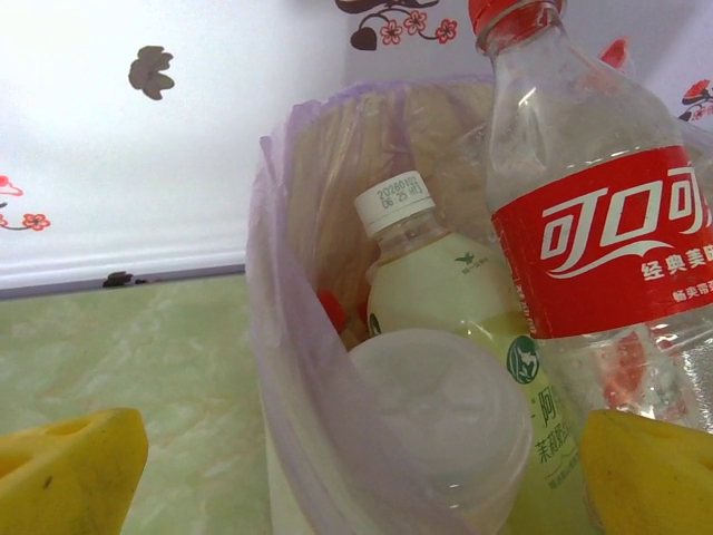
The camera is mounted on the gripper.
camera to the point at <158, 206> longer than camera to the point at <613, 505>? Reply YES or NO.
YES

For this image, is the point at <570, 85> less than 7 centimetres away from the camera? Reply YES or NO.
NO

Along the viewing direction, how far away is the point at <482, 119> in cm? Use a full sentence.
The depth of the point at <482, 119> is 23.8 centimetres.

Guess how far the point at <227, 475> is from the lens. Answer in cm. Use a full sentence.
The point at <227, 475> lies at roughly 35.3 centimetres from the camera.

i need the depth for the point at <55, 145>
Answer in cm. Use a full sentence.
The distance between the camera and the point at <55, 145> comes out to 35.4 centimetres.

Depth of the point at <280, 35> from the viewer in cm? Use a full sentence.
Along the camera's viewing axis, the point at <280, 35> is 35.0 centimetres out.

